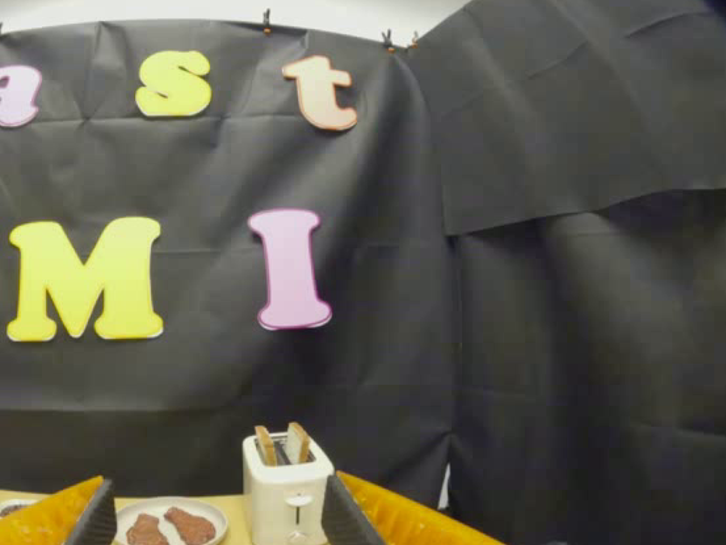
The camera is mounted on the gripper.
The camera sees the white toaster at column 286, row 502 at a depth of 50.5 centimetres.
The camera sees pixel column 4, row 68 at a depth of 70.8 centimetres.
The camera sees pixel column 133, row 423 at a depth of 73.5 centimetres.
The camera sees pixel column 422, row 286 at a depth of 106.9 centimetres.
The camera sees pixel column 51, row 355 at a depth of 68.8 centimetres.
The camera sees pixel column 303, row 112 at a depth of 106.2 centimetres.
